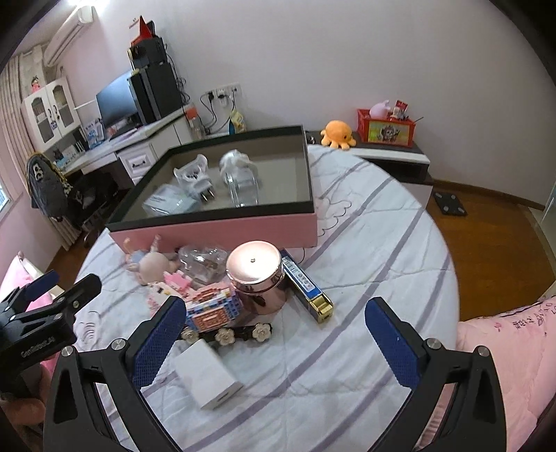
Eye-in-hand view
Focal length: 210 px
Checking the point at (231,155) against the point at (400,253), the farther from the camera turns out to be the point at (231,155).
Seen from the camera, the point at (174,99) lies at a depth of 1.08 m.
Weighing the point at (391,106) against the point at (194,102) for camera distance, the nearer is the point at (391,106).
The direct distance between the point at (400,253) and the point at (391,106) works out to 1.34 m.
Comparing how far the point at (197,368) and the point at (113,127) are from the camera, the nearer is the point at (197,368).
